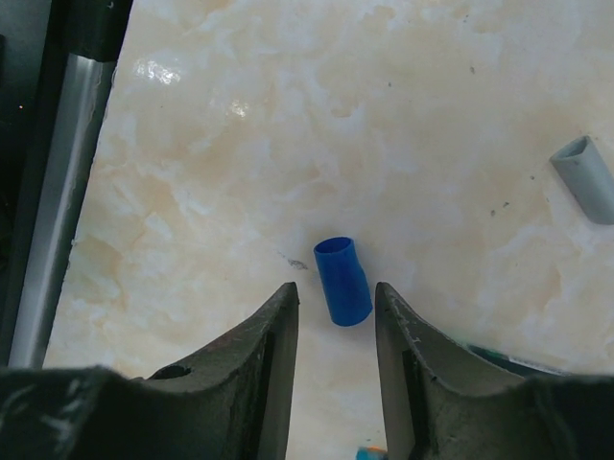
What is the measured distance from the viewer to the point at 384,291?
0.129m

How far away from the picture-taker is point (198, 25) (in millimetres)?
136

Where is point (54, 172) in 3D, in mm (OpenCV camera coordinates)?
(-93, -21, 163)

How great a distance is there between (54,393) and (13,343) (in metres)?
0.203

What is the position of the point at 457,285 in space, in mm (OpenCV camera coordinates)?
(59, 22, 158)

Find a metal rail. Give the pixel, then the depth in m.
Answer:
(50, 220), 0.170 m

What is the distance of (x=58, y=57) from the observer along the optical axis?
0.142 m

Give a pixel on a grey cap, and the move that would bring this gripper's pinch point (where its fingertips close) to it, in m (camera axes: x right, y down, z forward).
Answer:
[591,181], offset (0.082, -0.037, -0.023)

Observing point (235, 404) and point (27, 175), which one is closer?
point (235, 404)

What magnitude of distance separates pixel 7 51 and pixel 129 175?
5.1 centimetres

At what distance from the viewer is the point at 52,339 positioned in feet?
0.648

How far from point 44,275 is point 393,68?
0.161 m

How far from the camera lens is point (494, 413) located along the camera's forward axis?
0.139ft

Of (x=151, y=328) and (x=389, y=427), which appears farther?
(x=151, y=328)

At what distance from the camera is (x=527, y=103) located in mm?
129

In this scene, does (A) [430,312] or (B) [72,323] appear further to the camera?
(B) [72,323]

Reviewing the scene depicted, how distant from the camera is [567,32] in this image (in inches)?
4.71

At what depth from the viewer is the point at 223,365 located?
78 millimetres

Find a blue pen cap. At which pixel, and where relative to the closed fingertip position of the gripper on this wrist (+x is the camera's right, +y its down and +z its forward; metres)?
[342, 280], offset (0.002, -0.003, 0.002)

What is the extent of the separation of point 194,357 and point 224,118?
3.51 inches
